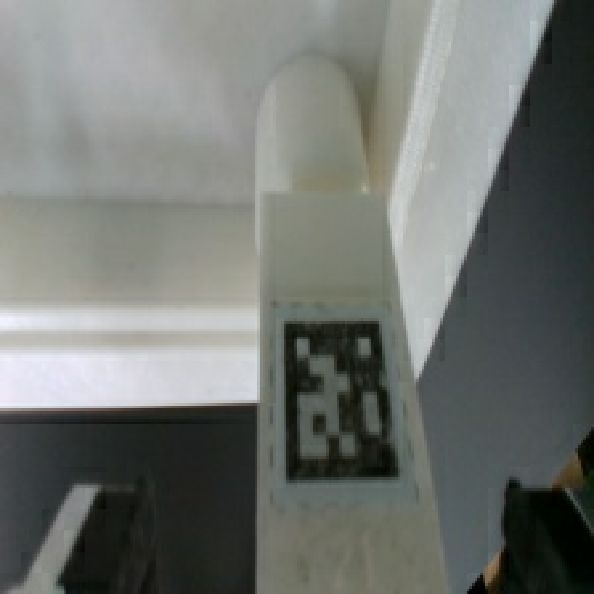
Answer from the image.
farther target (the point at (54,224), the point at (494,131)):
the point at (54,224)
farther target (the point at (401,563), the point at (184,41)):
the point at (184,41)
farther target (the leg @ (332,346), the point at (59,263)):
the point at (59,263)
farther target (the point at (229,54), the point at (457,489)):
the point at (457,489)
